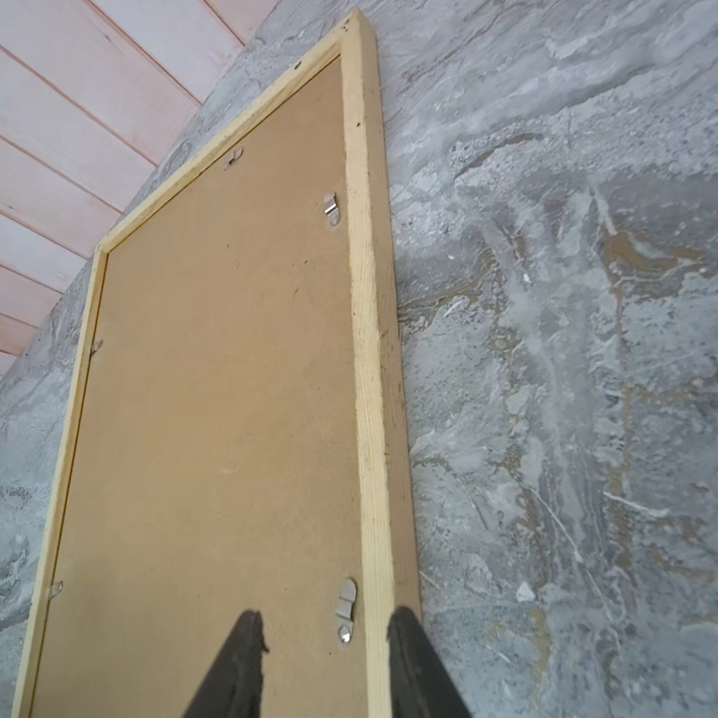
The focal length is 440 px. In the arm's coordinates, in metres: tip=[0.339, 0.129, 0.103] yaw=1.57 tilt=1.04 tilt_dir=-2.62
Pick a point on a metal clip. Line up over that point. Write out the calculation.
Metal clip: pixel (347, 598)
Spot straight below the gripper: (479, 604)
Error right in the image ≈ -0.051 m
Error up in the image ≈ 0.001 m
Image right, in the arm's axes = (cos(yaw), sin(yaw)) = (cos(1.57), sin(1.57)) = (0.001, 1.000)
Image up, in the arm's axes = (-sin(yaw), cos(yaw)) = (-1.000, 0.001)
Move = error right × image right + error up × image up = -0.051 × (0.001, 1.000) + 0.001 × (-1.000, 0.001) = (-0.001, -0.051) m
Goal = tip + move = (0.339, 0.129) + (-0.001, -0.051) = (0.338, 0.078) m
Length of the move = √((-0.001)² + (-0.051)²) = 0.051 m
Lined up before the move (within 0.02 m)? 0.051 ≥ 0.02, so no
